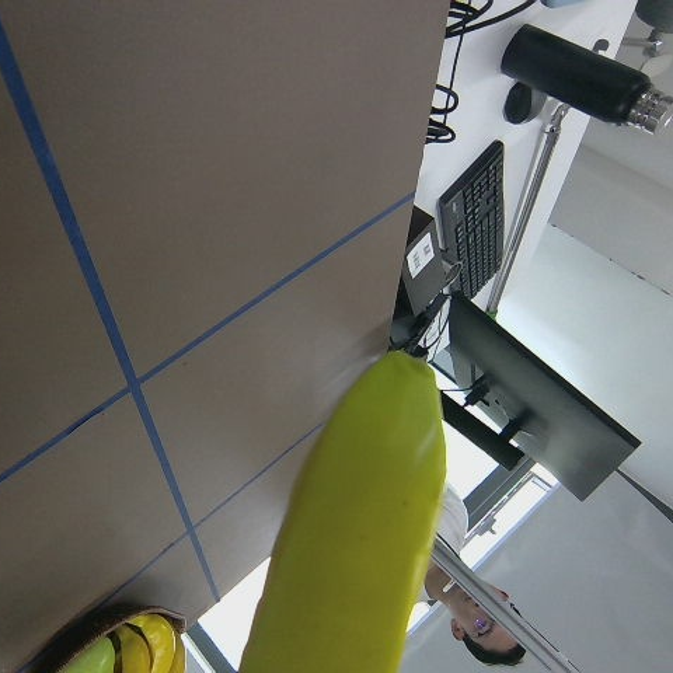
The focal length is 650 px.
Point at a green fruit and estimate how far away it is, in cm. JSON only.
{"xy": [349, 561], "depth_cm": 13.1}
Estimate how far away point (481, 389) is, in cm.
116.6
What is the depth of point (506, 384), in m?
1.057
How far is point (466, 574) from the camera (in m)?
1.297
